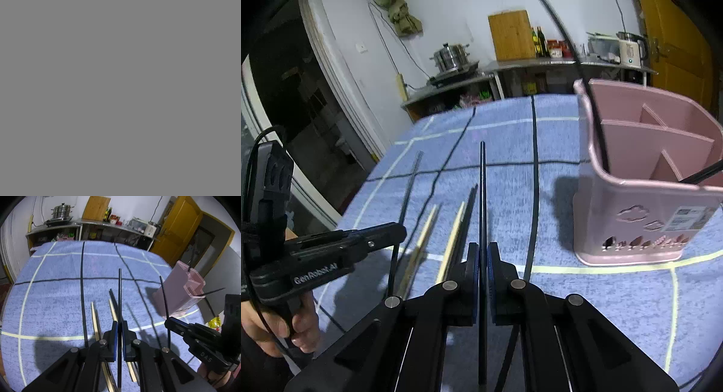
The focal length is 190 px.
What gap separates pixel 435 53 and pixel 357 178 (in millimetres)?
1909

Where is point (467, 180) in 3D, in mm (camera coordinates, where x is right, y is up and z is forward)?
(-20, 36, 285)

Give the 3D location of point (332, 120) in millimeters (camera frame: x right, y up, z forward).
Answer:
(-2349, 1307, 2001)

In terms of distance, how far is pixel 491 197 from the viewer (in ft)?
0.805

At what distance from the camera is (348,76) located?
738 millimetres

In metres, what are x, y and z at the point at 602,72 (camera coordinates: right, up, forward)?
(0.897, 0.954, 0.884)

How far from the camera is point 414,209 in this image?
0.916 ft

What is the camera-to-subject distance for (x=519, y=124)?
14.12 inches

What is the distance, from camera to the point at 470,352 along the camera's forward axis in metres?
0.129

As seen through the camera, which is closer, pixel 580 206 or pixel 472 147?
pixel 580 206

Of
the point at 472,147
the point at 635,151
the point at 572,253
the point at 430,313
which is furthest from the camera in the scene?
the point at 472,147

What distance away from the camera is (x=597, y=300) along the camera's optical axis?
126mm

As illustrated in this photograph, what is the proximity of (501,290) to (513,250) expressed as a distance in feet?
0.374

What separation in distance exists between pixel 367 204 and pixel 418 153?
0.164 meters

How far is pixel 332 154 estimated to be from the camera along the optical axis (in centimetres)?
244.2

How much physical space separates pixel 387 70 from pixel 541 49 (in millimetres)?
1146

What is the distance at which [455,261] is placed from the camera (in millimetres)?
198

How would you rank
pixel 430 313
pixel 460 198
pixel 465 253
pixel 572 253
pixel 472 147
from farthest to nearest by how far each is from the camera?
pixel 472 147
pixel 460 198
pixel 465 253
pixel 572 253
pixel 430 313

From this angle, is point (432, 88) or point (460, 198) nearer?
point (460, 198)

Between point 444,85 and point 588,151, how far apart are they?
1257 mm

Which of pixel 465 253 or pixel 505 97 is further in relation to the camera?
pixel 505 97

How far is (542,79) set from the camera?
1.124 m

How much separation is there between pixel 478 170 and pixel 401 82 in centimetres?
128.6
